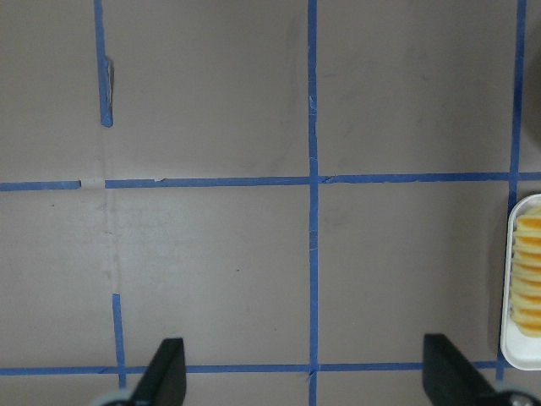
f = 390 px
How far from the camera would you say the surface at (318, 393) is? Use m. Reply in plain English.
Measured from the camera, the surface at (318, 393) is 0.508 meters away.
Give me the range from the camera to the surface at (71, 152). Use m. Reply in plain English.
The surface at (71, 152) lies at roughly 0.466 meters from the camera.
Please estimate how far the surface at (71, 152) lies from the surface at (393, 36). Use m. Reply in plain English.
Measured point to point, the surface at (71, 152) and the surface at (393, 36) are 0.398 meters apart.
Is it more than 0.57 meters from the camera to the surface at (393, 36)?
no
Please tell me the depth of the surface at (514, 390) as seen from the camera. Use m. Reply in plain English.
The surface at (514, 390) lies at roughly 0.507 meters from the camera.
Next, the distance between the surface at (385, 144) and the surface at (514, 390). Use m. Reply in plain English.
As the crow flies, the surface at (385, 144) to the surface at (514, 390) is 0.364 meters.
